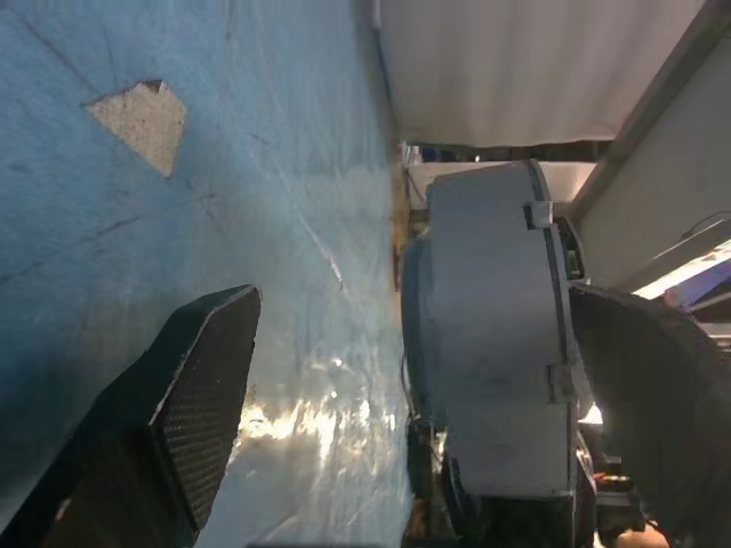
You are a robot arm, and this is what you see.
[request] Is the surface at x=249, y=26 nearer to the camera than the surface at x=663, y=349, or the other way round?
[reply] The surface at x=663, y=349
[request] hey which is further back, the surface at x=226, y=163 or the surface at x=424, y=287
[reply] The surface at x=226, y=163
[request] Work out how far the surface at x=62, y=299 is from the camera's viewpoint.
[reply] 8.4 cm
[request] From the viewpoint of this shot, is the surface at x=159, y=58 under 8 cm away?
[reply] No
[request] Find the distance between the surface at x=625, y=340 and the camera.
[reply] 8.1 cm
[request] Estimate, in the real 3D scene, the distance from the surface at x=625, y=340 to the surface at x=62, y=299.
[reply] 10.5 cm
